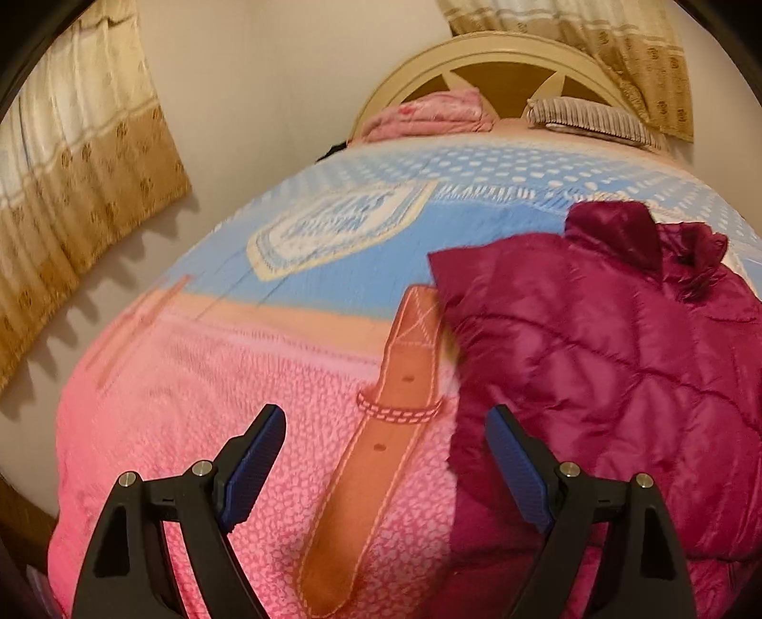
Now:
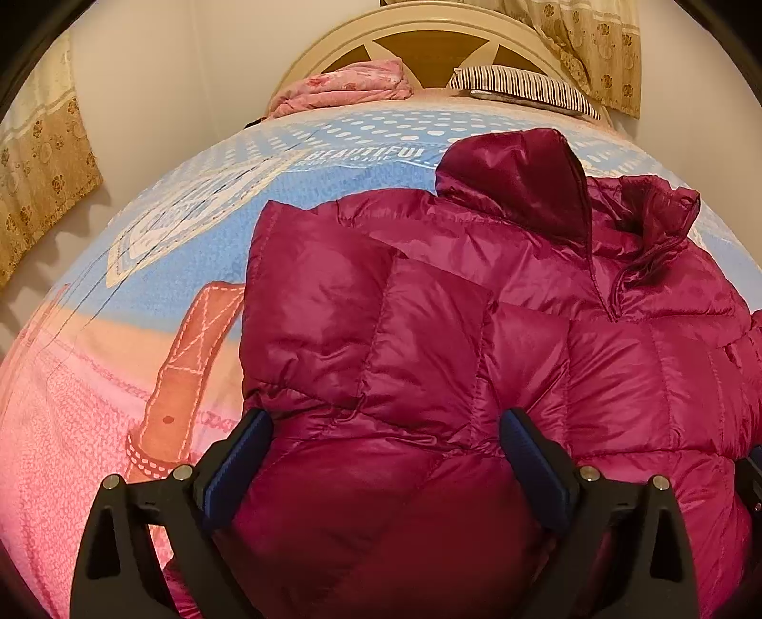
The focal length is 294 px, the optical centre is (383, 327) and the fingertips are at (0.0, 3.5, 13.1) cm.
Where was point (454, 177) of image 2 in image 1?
[580, 228]
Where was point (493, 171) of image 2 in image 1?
[606, 226]
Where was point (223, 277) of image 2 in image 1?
[423, 282]
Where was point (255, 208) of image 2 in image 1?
[423, 232]
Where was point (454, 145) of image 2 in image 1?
[577, 205]
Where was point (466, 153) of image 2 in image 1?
[587, 212]
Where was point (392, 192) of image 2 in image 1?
[539, 235]
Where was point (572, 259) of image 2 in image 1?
[652, 284]
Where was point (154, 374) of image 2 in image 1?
[379, 347]
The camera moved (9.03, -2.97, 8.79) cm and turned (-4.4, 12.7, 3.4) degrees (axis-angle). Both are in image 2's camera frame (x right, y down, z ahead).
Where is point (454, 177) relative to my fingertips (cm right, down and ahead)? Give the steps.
Same point in image 1: (580, 228)
Lens distortion: too large to triangulate
Depth by eye ≈ 18.5 cm
Right of the camera ≈ 5.1 cm
Down from the camera ≈ -10.7 cm
Offset = (right, down, depth) − fingertips = (5.1, -10.7, 18.5) − (0.0, 3.5, 13.1) = (5.1, -14.2, 5.4) cm
Is that point where the fingertips would close? no
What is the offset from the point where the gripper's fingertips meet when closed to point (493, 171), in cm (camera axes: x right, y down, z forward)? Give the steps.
Same point in image 1: (606, 226)
Lens distortion: too large to triangulate
Depth by eye ≈ 15.6 cm
Right of the camera ≈ 6.9 cm
Down from the camera ≈ -9.8 cm
Offset = (right, down, depth) − fingertips = (6.9, -9.8, 15.6) − (0.0, 3.5, 13.1) = (6.9, -13.3, 2.5) cm
Is that point where the fingertips would close? no
